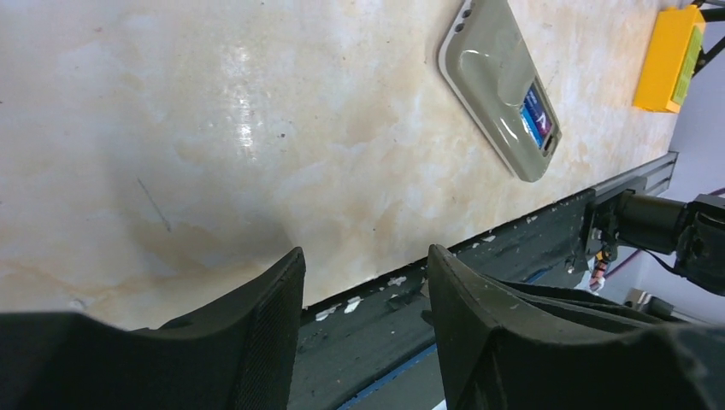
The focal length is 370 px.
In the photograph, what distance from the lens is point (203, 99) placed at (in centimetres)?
11.6

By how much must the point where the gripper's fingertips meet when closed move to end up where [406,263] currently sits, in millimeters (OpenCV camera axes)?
(21, 14, 59)

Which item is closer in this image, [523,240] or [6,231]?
[6,231]

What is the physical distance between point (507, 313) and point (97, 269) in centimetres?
11.5

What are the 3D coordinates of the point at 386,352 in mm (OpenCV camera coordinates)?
(11, 86, 214)

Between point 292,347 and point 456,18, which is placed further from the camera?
point 456,18

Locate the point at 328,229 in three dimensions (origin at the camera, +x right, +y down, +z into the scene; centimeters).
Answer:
(-1.8, 1.1, 16.4)

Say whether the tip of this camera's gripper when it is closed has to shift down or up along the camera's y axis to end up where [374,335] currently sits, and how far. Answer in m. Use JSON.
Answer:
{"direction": "down", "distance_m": 0.052}

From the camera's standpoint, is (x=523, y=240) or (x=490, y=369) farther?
(x=523, y=240)

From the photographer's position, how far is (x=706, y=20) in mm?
413

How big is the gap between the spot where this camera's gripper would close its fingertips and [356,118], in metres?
0.06

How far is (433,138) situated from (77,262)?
6.22 inches

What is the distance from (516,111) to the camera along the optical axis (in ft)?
0.66

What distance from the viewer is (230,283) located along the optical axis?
139 mm

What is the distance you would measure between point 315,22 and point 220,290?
0.343 feet

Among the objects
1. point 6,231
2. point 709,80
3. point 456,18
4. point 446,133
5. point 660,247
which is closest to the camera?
point 6,231

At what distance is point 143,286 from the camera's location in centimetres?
11.9

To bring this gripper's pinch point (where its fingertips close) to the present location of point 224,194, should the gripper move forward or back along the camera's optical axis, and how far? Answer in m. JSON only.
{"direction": "back", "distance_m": 0.021}

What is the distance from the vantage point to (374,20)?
0.15m

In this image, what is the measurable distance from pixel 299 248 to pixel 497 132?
133 mm

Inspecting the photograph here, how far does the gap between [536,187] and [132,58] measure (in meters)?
0.28

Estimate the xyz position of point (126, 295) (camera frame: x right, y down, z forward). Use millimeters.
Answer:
(-77, 29, 116)

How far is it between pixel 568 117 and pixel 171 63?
0.30 meters

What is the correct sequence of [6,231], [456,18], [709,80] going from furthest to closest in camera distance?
1. [709,80]
2. [456,18]
3. [6,231]

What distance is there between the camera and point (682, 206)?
0.39m

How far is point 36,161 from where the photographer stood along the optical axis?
0.09m

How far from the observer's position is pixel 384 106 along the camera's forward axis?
0.17 meters
